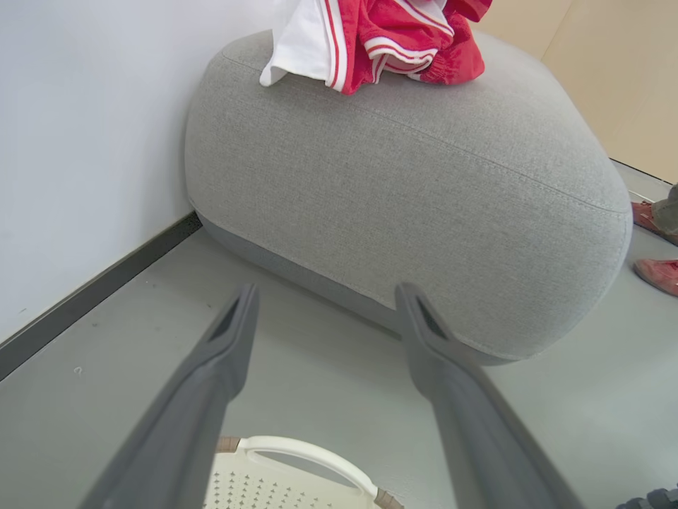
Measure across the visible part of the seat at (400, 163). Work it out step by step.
Actual size ~ 51.6 cm
Edge pixels: (206, 70), (620, 268)
Size in pixels = sqrt((620 - 206)**2 + (268 - 70)**2) = 459 px
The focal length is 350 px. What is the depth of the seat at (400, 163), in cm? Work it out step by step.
Depth = focal length * actual size / size in pixels = 350 * 51.6 / 459 = 39.3 cm
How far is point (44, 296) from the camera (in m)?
0.395
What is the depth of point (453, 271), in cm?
39.2
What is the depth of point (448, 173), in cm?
35.3
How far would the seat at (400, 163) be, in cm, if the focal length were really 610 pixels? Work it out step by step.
Depth = focal length * actual size / size in pixels = 610 * 51.6 / 459 = 68.6 cm
